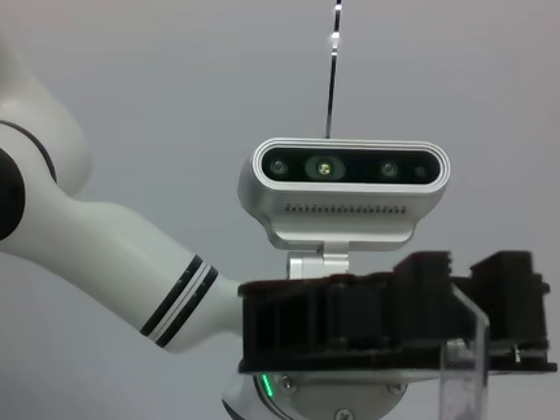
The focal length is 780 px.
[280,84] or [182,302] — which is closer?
[182,302]

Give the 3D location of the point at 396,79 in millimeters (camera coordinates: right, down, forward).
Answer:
(115, -129, 795)

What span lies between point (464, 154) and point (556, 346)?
8.65 inches

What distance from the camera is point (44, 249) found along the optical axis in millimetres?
446

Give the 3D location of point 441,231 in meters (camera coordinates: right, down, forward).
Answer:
(0.165, 0.022, 0.812)

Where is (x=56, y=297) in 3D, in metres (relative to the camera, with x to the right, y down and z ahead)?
(-0.228, 0.089, 0.789)

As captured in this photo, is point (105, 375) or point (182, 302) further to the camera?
point (105, 375)

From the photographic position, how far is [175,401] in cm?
81.3

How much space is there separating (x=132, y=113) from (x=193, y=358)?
0.857 feet

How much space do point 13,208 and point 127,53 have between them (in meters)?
0.387

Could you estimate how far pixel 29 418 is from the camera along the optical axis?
0.795m

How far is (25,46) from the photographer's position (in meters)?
0.786

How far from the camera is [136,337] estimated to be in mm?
803

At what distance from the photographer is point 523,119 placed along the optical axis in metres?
0.798

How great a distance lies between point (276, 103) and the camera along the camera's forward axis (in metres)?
0.796

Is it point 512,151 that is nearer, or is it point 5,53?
point 5,53

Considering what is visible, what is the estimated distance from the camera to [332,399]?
0.418 metres

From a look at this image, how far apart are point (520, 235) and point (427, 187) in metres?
0.427

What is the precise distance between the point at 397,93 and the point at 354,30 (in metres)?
0.075

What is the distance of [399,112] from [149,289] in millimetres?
422

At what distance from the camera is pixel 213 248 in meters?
0.812
